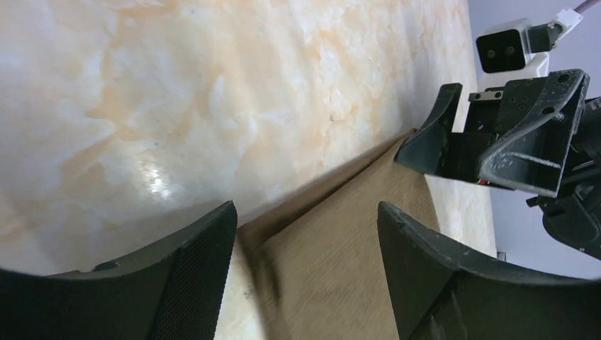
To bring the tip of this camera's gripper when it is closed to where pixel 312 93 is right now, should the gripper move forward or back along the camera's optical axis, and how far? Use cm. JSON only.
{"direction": "forward", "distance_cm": 5.0}

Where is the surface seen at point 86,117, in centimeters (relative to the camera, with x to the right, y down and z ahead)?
(-7.7, -1.8, 10.7)

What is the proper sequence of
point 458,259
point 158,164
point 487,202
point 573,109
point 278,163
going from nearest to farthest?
point 458,259 → point 158,164 → point 278,163 → point 573,109 → point 487,202

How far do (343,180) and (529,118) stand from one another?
0.15 metres

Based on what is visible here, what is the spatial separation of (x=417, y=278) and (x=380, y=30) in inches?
9.34

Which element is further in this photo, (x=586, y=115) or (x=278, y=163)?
(x=586, y=115)

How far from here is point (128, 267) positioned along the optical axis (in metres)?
0.07

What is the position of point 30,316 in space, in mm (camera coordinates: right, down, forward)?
(-39, 21, 43)

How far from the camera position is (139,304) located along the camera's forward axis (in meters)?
0.07

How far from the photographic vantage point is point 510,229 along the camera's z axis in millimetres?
690

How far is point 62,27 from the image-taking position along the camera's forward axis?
0.10 meters

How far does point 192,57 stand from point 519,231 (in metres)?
0.78

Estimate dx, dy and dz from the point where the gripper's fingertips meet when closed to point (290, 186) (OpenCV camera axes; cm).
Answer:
(-0.9, -0.9, 3.5)

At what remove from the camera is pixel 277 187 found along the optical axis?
6.92 inches

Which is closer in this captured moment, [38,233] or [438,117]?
[38,233]

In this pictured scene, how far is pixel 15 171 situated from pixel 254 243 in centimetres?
10.1

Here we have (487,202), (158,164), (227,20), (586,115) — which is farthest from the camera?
(487,202)

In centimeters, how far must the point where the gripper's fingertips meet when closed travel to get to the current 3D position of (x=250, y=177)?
3.5

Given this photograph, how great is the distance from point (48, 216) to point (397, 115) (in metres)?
0.27

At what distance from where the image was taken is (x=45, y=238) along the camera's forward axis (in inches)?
3.87

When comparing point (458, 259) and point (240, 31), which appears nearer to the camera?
point (458, 259)

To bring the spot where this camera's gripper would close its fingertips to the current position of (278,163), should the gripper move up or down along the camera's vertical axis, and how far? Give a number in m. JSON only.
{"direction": "up", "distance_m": 0.023}

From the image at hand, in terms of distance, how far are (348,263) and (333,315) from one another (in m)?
0.04

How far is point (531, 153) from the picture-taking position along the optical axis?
0.784ft

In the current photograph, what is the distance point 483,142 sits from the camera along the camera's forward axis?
0.956 feet

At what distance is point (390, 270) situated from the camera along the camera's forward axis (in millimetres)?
125

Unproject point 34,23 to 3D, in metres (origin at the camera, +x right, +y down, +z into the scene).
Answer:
(-0.086, -0.047, 0.097)
